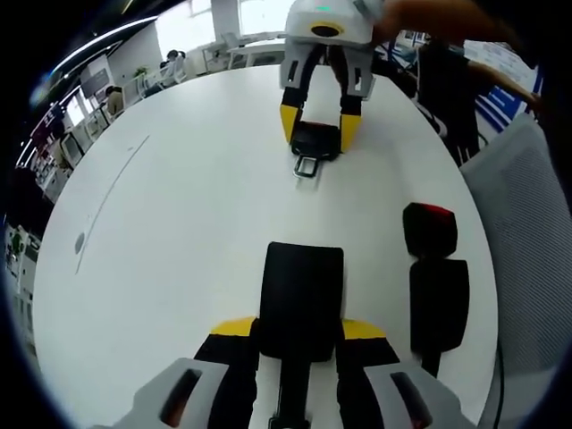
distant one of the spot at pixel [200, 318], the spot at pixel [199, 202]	the spot at pixel [199, 202]
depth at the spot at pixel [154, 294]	133 mm
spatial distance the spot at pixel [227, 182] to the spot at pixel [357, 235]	142 mm
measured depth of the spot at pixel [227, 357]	61 mm
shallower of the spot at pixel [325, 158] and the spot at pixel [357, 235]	the spot at pixel [357, 235]
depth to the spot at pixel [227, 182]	190 mm
